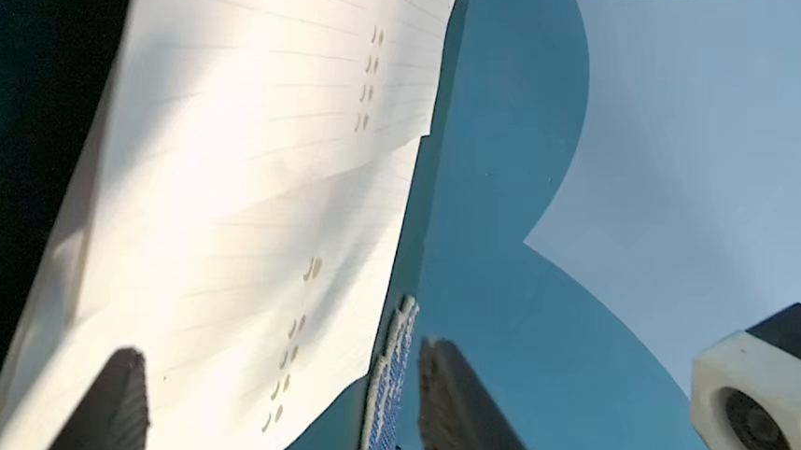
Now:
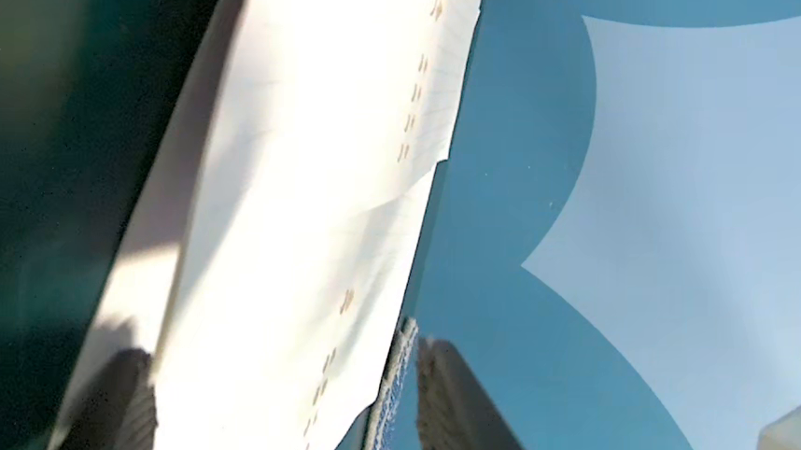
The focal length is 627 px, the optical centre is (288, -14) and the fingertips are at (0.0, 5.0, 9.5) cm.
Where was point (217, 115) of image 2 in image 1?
[118, 79]
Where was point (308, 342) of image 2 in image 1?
[265, 304]
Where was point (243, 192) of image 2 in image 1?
[158, 157]
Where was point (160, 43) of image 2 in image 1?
[44, 6]
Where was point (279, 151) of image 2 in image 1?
[201, 116]
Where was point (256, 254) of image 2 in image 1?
[179, 212]
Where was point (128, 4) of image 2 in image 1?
out of view
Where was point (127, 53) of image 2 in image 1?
[5, 14]
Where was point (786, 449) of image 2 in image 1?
[717, 371]
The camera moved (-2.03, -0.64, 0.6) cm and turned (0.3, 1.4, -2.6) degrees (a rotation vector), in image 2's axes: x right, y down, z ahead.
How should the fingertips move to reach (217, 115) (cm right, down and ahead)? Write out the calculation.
In image 1: (118, 79)
Lens distortion: small
With the camera's turn undone = (118, 79) rotated by (-0.3, -1.4, 2.6) degrees = (97, 75)
Shift in x = 97 - 217 = -120 px
Pixels from centre = 97 - 288 = -191 px
Depth = (focal length * move right - pixels from centre * move ahead) / shift = (627 * (-2.03) - (-191) * 0.6) / (-120) = (-1272.81 - (-114.6)) / (-120) = -1158.21 / (-120) = 9.7 cm
Right of the camera = (x - centre x) * depth / focal length = (217 - 288) * 9.7 / 627 = -1.1 cm
Down from the camera = (y - centre y) * depth / focal length = (115 - (-14)) * 9.7 / 627 = 2.0 cm
Offset = (right, down, depth) - fingertips = (-1.1, 2.0, 9.7) - (0.0, 5.0, 9.5) = (-1.1, -3.0, 0.2) cm
Would closing now pinch that exact spot? no
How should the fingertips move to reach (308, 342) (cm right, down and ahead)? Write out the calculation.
In image 1: (265, 304)
Lens distortion: small
With the camera's turn undone = (265, 304) rotated by (-0.3, -1.4, 2.6) degrees = (235, 307)
Shift in x = 235 - 308 = -73 px
Pixels from centre = 235 - 288 = -53 px
Depth = (focal length * move right - pixels from centre * move ahead) / shift = (627 * (-2.03) - (-53) * 0.6) / (-73) = (-1272.81 - (-31.8)) / (-73) = -1241.01 / (-73) = 17.0 cm
Right of the camera ~ 0.5 cm
Down from the camera ~ 9.0 cm
Offset = (right, down, depth) - fingertips = (0.5, 9.0, 17.0) - (0.0, 5.0, 9.5) = (0.5, 4.0, 7.5) cm
Would closing now pinch that exact spot? no
